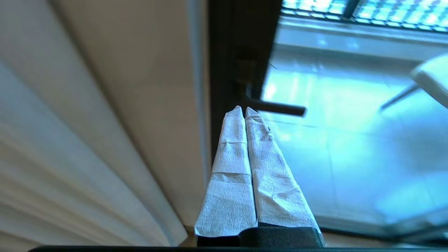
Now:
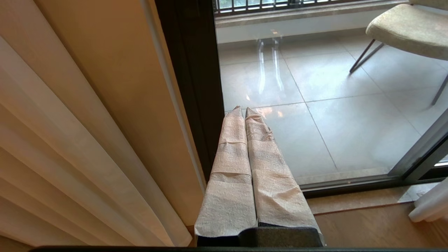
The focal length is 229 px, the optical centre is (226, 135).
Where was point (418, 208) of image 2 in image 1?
out of view
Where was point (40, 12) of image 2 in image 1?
[109, 96]
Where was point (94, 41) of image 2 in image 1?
[148, 119]
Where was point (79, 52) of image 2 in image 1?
[133, 122]
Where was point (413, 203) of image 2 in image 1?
out of view
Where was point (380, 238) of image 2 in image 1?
out of view
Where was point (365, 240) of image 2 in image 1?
out of view
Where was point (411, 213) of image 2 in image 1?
out of view
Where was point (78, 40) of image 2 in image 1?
[135, 116]
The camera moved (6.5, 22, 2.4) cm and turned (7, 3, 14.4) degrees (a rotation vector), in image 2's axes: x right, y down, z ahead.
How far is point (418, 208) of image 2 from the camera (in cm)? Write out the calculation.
Same point in image 1: out of view, so can't triangulate
Depth by eye ~ 105.2 cm
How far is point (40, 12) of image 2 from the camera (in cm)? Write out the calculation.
Same point in image 1: (109, 96)
Lens distortion: too large to triangulate
Depth by eye ~ 33.7 cm
